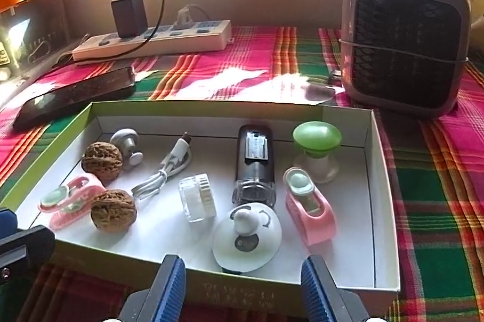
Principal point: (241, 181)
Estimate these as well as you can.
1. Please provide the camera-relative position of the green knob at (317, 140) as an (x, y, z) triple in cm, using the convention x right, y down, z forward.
(5.1, -2.7, 20.8)
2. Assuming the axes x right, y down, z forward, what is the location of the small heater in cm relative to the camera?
(13.8, -13.1, 22.3)
